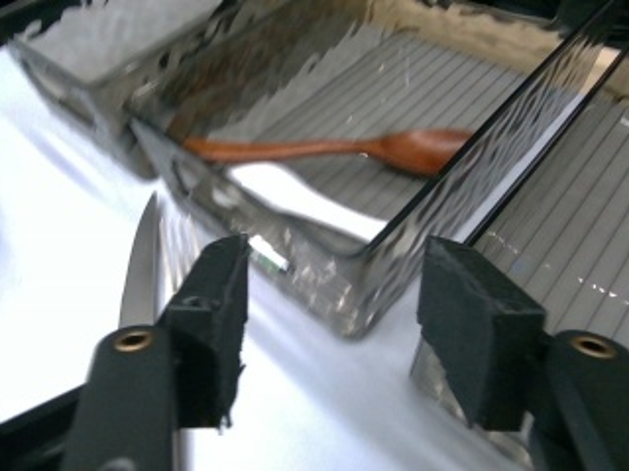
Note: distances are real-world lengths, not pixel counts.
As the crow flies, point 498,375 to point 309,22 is 30 cm.
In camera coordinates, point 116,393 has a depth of 5 cm.
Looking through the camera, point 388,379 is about 19 cm away.
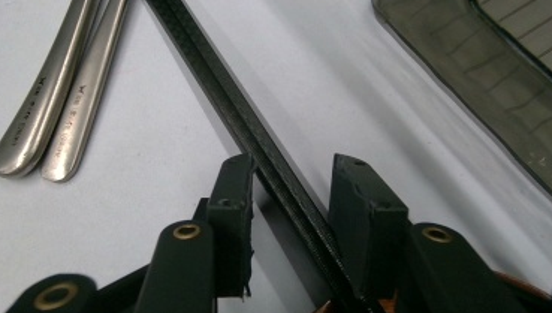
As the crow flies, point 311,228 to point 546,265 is 8 cm.
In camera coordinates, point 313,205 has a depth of 9 cm.
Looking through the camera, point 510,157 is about 11 cm away.
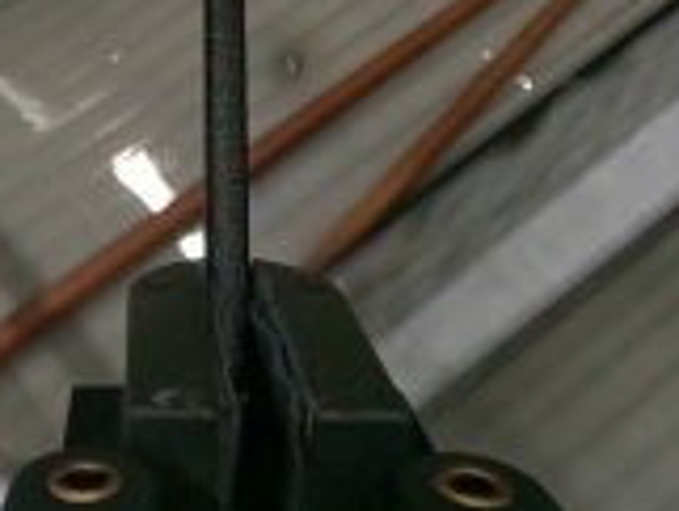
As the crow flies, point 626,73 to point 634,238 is 6 cm.
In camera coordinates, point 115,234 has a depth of 23 cm.
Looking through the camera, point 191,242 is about 23 cm away.
